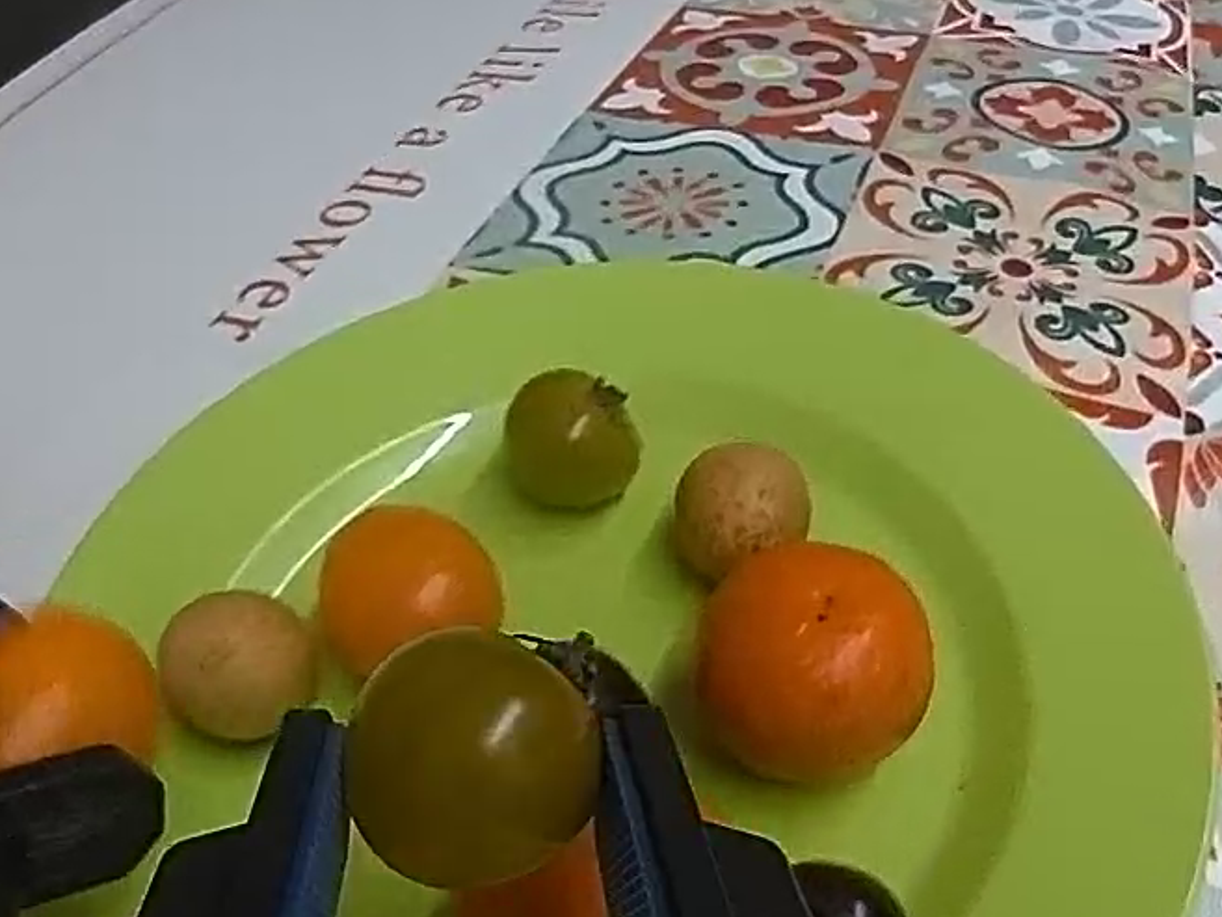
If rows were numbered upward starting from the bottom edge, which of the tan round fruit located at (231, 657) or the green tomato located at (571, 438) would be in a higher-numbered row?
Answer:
the green tomato
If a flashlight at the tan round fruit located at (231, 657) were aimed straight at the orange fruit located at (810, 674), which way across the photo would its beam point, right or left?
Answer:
right
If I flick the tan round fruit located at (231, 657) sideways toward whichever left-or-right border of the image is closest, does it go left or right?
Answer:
left
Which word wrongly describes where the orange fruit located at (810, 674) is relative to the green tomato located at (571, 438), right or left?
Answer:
left
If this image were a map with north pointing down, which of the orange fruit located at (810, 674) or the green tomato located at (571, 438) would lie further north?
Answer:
the orange fruit
